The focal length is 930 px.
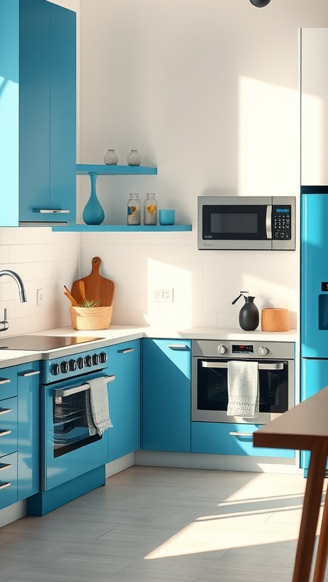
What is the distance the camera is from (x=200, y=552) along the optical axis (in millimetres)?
4615

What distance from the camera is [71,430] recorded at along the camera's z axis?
547cm

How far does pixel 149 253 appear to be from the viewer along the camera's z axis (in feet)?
22.6

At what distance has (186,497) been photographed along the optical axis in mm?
5673

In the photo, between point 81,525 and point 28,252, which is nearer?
point 81,525

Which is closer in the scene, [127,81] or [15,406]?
[15,406]

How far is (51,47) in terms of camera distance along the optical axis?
5526mm

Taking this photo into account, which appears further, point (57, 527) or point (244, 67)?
point (244, 67)

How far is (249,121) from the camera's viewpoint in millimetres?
6642

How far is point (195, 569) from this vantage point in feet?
14.3

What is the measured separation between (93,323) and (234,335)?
1.02 metres

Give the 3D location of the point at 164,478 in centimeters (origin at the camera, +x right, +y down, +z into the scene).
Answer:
(0, 125, 620)

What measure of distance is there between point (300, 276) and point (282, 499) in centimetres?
141

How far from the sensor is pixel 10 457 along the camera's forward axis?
489cm

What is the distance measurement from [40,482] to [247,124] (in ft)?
9.84

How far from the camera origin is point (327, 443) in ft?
8.85

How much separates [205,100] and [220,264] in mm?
1201

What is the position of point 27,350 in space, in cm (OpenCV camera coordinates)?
(-76, 33, 518)

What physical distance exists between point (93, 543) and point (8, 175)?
6.72 feet

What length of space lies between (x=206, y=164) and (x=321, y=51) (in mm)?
1284

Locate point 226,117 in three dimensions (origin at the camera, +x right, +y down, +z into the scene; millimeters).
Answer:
(451, -1261, 6690)
